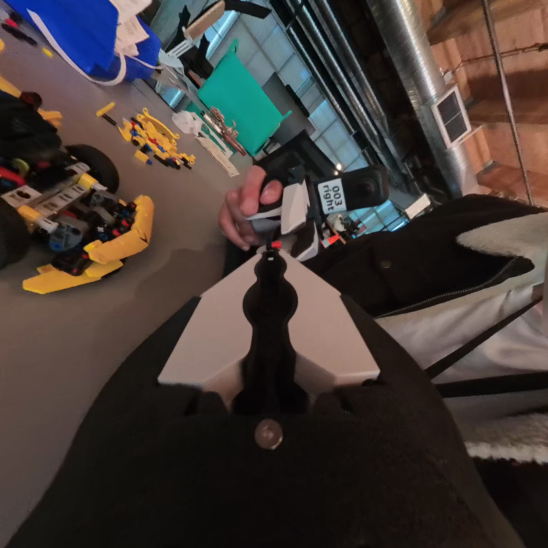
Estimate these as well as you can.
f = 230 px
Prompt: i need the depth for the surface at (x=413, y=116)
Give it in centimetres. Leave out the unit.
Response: 421.3

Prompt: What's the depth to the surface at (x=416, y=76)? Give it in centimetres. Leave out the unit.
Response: 292.5

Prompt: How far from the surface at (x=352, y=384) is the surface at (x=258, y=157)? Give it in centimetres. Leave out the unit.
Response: 395.4

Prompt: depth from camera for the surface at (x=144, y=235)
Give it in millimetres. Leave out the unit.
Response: 177

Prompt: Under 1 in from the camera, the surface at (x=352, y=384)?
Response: Nope

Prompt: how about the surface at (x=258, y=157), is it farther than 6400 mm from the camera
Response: Nope

